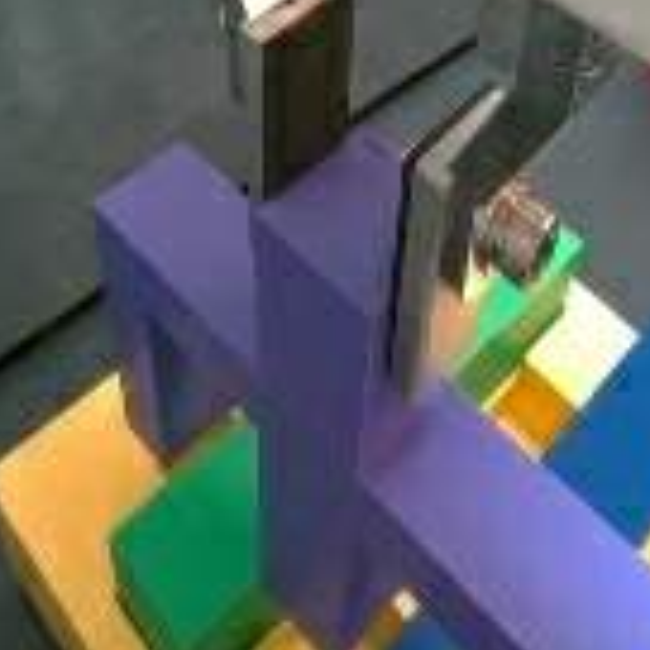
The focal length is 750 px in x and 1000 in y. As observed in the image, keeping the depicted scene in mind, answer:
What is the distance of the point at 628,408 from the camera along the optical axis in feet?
0.84

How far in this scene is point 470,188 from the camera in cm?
11.5

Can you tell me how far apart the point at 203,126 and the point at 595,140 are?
0.823ft

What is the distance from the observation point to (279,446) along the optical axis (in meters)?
0.17

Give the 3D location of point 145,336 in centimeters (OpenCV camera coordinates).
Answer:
(-4.9, 0.3, 20.6)

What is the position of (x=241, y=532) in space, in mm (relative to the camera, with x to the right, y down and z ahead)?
(-25, 46, 217)

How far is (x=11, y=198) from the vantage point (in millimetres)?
344

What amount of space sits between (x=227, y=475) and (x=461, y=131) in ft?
0.44

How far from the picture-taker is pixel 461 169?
4.51 inches

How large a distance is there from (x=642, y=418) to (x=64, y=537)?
0.644ft

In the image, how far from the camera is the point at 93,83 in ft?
1.21

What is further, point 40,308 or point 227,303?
point 40,308

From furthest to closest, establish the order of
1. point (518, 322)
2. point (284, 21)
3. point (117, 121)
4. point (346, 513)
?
point (117, 121)
point (518, 322)
point (346, 513)
point (284, 21)

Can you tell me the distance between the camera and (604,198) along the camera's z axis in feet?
1.50

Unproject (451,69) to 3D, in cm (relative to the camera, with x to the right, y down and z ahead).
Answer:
(8.4, -12.7, 51.7)

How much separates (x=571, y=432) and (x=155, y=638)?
143 mm

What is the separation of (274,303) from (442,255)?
41 millimetres

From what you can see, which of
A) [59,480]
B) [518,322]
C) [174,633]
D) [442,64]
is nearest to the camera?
[174,633]

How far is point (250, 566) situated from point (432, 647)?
54 mm

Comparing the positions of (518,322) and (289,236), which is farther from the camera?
(518,322)

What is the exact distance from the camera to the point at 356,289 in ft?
0.44

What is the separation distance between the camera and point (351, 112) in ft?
1.52

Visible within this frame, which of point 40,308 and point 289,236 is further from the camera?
point 40,308
